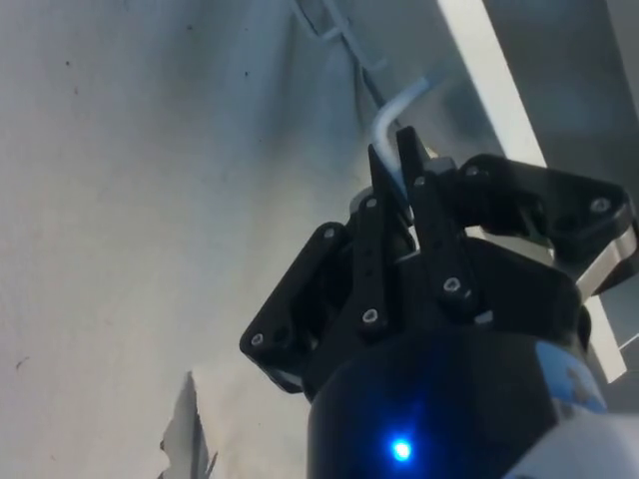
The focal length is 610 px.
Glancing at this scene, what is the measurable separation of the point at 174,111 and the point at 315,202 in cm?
15.5

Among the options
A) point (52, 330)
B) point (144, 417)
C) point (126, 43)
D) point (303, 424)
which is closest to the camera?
point (126, 43)

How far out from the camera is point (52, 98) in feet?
1.43

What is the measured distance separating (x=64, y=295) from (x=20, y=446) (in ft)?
0.58

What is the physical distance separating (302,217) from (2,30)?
10.95 inches

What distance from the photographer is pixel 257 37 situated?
1.531 feet

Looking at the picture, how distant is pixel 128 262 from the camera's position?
527 millimetres

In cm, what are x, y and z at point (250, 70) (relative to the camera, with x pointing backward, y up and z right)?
(-47.8, 14.1, -5.6)

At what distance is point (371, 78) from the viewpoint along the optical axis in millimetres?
503

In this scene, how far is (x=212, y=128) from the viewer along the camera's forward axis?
491 mm

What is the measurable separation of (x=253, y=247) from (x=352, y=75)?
0.18 m

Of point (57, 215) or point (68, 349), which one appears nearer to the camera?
point (57, 215)

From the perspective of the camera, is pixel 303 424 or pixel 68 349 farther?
pixel 303 424

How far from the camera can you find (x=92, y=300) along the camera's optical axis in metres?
0.53

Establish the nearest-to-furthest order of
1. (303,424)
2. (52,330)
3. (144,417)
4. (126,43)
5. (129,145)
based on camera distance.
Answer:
(126,43)
(129,145)
(52,330)
(144,417)
(303,424)

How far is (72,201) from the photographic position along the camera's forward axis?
48.0cm

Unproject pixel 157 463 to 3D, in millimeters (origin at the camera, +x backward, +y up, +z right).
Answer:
(-665, -232, -179)

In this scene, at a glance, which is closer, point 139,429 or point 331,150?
point 331,150

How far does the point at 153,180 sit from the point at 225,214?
0.07 m

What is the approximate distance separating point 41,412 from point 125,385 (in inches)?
3.03

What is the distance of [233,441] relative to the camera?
682 millimetres

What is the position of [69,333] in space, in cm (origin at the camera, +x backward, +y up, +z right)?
(-54.1, -7.4, -22.3)

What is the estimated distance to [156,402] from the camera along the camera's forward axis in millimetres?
621
